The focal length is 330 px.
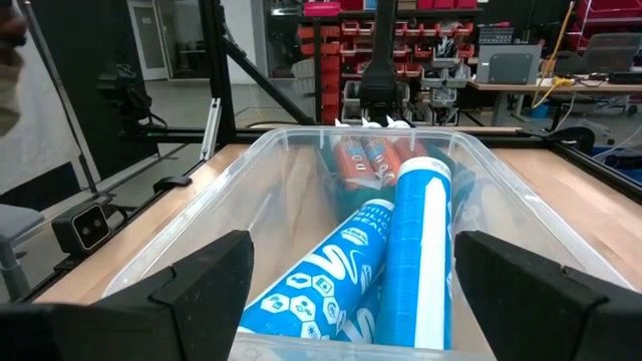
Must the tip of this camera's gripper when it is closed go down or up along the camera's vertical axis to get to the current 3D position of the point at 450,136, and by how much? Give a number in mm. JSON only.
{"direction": "up", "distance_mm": 61}

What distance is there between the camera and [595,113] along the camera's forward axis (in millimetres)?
3491

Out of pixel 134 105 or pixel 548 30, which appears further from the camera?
pixel 548 30

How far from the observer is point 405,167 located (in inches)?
10.99

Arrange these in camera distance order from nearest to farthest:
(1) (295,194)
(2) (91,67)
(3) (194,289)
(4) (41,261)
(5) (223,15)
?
(3) (194,289)
(1) (295,194)
(5) (223,15)
(4) (41,261)
(2) (91,67)

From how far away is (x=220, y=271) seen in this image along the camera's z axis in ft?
0.26

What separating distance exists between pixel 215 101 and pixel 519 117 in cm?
377.0

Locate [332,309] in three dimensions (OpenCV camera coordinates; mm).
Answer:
(6, 67, 173)

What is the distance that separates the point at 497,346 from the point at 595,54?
3.92m

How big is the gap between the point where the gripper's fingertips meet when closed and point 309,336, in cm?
7.2

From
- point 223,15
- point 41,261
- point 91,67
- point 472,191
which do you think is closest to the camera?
point 472,191

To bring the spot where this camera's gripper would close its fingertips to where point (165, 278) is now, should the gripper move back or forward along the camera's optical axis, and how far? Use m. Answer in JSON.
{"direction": "back", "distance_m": 0.040}

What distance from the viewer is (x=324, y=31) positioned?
2456mm

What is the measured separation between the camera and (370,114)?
0.72 metres

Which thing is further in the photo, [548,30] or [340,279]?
[548,30]

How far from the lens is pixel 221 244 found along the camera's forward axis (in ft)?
0.29

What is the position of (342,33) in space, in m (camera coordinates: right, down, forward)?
(0.151, -1.039, 2.271)

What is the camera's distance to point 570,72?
2.38 m

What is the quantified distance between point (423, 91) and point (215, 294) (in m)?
2.36

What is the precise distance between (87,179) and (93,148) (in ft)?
0.84

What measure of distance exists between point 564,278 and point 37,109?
2.91 m

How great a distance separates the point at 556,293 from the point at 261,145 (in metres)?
0.25

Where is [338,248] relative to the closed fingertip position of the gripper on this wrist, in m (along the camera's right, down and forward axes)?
(0.001, 0.024, 0.105)

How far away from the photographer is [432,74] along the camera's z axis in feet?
6.83

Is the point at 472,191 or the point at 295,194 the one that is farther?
the point at 295,194

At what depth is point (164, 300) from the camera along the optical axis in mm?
60

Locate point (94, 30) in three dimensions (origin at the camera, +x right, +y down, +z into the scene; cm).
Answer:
(-176.2, -118.5, 252.0)
